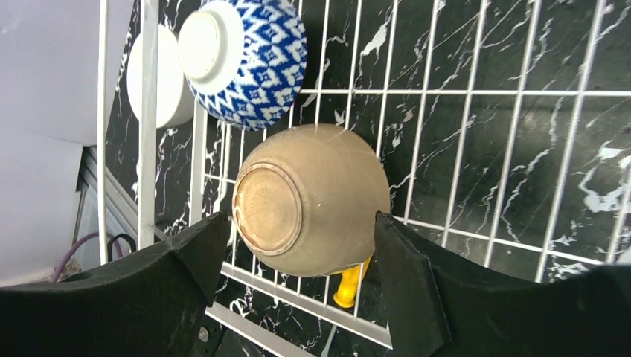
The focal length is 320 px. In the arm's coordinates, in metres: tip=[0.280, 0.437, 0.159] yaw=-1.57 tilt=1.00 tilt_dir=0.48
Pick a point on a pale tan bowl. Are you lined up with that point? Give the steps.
Pale tan bowl: pixel (312, 191)
Going straight down, the gripper lands at: (353, 208)
Error right in the picture ~ -0.018 m
Error up in the picture ~ 0.010 m
Picture right, in the arm's axes = (cos(yaw), sin(yaw)) = (cos(-1.57), sin(-1.57)) = (0.001, -1.000)
Picture up, in the arm's axes = (-sin(yaw), cos(yaw)) = (1.000, 0.001)
Move = error right * picture right + error up * picture up = -0.018 * (0.001, -1.000) + 0.010 * (1.000, 0.001) = (0.010, 0.018) m
Goal = tip + move = (0.280, 0.437) + (0.010, 0.018) = (0.290, 0.455) m
Length of the move = sqrt(0.010**2 + 0.018**2) = 0.021 m
Lined up (within 0.02 m)? 0.021 >= 0.02, so no
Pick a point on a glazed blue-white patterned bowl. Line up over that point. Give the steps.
Glazed blue-white patterned bowl: pixel (242, 41)
Going straight down, the gripper lands at: (353, 208)
Error right in the picture ~ -0.080 m
Error up in the picture ~ 0.113 m
Picture right, in the arm's axes = (cos(yaw), sin(yaw)) = (cos(-1.57), sin(-1.57)) = (0.001, -1.000)
Picture up, in the arm's axes = (-sin(yaw), cos(yaw)) = (1.000, 0.001)
Move = error right * picture right + error up * picture up = -0.080 * (0.001, -1.000) + 0.113 * (1.000, 0.001) = (0.113, 0.080) m
Goal = tip + move = (0.280, 0.437) + (0.113, 0.080) = (0.393, 0.517) m
Length of the move = sqrt(0.113**2 + 0.080**2) = 0.138 m
Already lined up (within 0.02 m)? 0.138 >= 0.02, so no
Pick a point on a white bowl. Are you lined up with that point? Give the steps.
White bowl: pixel (176, 100)
Going straight down, the gripper lands at: (353, 208)
Error right in the picture ~ -0.217 m
Error up in the picture ~ 0.096 m
Picture right, in the arm's axes = (cos(yaw), sin(yaw)) = (cos(-1.57), sin(-1.57)) = (0.001, -1.000)
Picture up, in the arm's axes = (-sin(yaw), cos(yaw)) = (1.000, 0.001)
Move = error right * picture right + error up * picture up = -0.217 * (0.001, -1.000) + 0.096 * (1.000, 0.001) = (0.096, 0.217) m
Goal = tip + move = (0.280, 0.437) + (0.096, 0.217) = (0.376, 0.654) m
Length of the move = sqrt(0.096**2 + 0.217**2) = 0.237 m
Lined up (within 0.02 m)? 0.237 >= 0.02, so no
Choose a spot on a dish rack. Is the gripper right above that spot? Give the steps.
Dish rack: pixel (356, 326)
Going straight down, the gripper lands at: (353, 208)
Error right in the picture ~ -0.032 m
Error up in the picture ~ -0.107 m
Picture right, in the arm's axes = (cos(yaw), sin(yaw)) = (cos(-1.57), sin(-1.57)) = (0.001, -1.000)
Picture up, in the arm's axes = (-sin(yaw), cos(yaw)) = (1.000, 0.001)
Move = error right * picture right + error up * picture up = -0.032 * (0.001, -1.000) + (-0.107) * (1.000, 0.001) = (-0.107, 0.032) m
Goal = tip + move = (0.280, 0.437) + (-0.107, 0.032) = (0.173, 0.469) m
Length of the move = sqrt((-0.107)**2 + 0.032**2) = 0.112 m
Lined up (within 0.02 m)? 0.112 >= 0.02, so no
